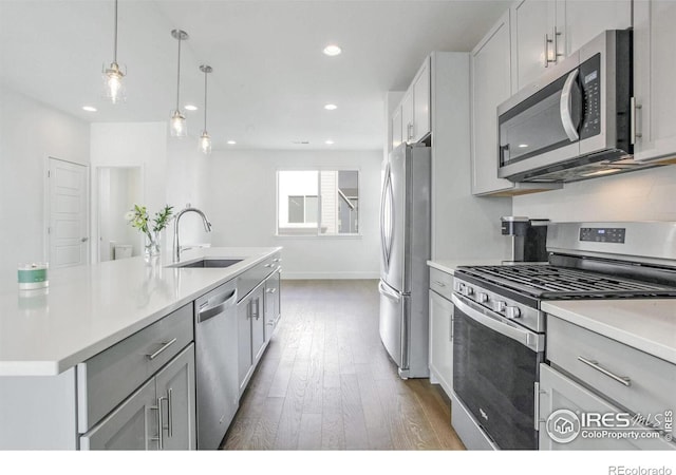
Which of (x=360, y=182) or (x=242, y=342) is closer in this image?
(x=242, y=342)

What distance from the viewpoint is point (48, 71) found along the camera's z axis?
152 inches

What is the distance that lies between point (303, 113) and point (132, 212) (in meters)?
3.26

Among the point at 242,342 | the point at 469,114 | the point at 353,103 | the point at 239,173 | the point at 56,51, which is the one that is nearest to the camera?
the point at 242,342

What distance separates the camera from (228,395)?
189 cm

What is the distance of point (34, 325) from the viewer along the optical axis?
3.16 feet

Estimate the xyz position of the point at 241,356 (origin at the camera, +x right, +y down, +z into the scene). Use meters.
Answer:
(-0.57, 0.70, 2.21)

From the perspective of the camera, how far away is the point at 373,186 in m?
7.78

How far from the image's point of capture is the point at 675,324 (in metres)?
0.92

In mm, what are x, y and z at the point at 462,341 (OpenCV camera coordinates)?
(614, 515, 1846)

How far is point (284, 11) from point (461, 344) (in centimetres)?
252

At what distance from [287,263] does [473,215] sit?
5.53m

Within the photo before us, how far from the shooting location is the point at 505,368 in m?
1.40

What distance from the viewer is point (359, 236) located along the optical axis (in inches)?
307

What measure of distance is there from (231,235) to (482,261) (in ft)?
20.3

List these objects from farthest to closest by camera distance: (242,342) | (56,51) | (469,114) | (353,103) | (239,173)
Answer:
1. (239,173)
2. (353,103)
3. (56,51)
4. (469,114)
5. (242,342)

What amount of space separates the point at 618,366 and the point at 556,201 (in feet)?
5.16

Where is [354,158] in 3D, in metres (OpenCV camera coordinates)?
(0.34, -1.64, 7.77)

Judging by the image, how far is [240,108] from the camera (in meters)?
5.00

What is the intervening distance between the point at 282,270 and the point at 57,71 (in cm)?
485

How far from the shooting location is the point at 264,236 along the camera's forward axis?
25.5ft

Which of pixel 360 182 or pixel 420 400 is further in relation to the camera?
pixel 360 182

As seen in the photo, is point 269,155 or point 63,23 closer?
point 63,23
